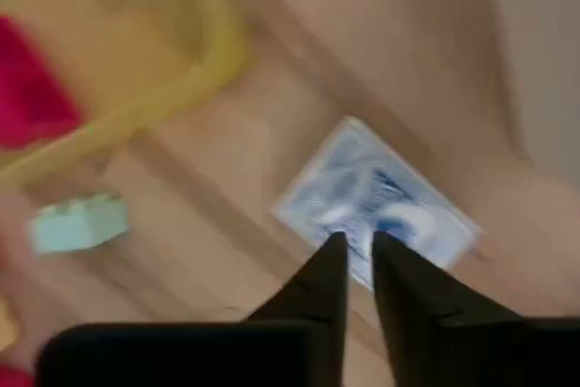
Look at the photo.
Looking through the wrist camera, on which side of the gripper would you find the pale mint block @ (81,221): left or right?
left
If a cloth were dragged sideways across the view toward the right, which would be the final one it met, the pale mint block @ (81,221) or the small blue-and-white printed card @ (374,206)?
the small blue-and-white printed card
